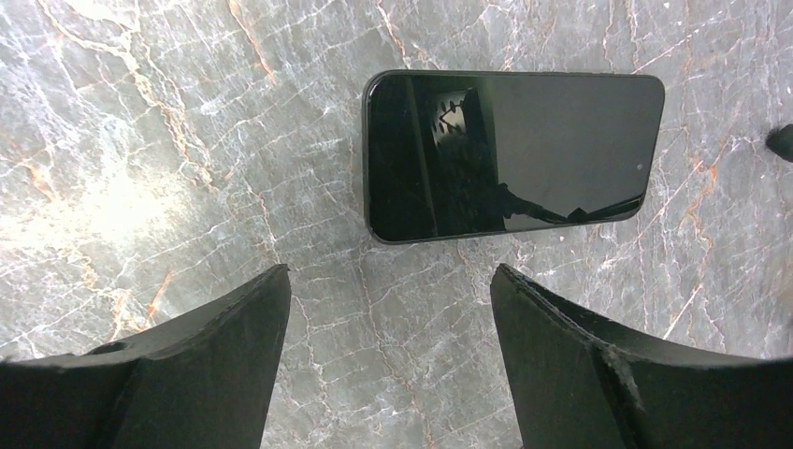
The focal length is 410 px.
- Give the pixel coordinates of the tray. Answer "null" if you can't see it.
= null
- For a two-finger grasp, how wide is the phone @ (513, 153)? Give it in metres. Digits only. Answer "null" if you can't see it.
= 0.072
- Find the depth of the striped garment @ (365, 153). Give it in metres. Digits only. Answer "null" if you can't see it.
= null
